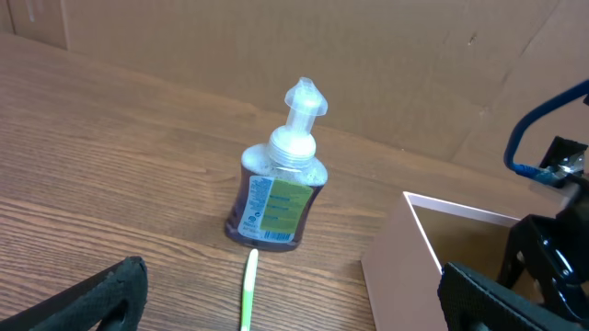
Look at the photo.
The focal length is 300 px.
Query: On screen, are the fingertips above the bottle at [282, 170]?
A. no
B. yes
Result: A
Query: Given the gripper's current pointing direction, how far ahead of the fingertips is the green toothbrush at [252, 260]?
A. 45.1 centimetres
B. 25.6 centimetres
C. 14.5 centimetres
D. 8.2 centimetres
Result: C
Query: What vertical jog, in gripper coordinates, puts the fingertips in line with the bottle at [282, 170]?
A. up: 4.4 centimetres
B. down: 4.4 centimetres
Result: B
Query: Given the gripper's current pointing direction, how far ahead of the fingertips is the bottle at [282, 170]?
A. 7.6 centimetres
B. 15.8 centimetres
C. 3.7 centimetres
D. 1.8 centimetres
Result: B
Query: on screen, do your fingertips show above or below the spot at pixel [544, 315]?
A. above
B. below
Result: A
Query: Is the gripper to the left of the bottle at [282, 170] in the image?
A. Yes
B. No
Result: B
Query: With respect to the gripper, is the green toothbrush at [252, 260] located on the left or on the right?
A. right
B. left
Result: B
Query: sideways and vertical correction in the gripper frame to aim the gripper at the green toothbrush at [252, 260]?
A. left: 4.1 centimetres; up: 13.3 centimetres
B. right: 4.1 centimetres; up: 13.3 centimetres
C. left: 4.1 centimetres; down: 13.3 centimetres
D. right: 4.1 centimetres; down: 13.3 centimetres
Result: C
